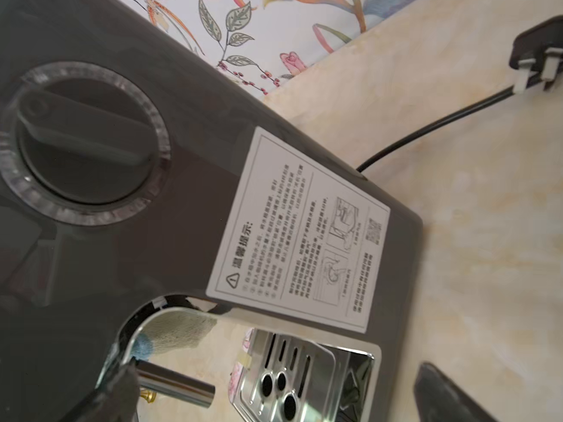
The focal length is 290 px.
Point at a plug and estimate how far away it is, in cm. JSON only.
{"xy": [538, 57], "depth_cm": 18.6}
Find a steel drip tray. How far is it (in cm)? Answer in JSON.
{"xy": [302, 401], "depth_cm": 23.0}
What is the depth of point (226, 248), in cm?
14.8
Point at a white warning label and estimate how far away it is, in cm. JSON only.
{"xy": [302, 236], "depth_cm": 17.1}
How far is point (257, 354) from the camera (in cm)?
29.8
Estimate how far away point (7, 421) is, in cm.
10.5
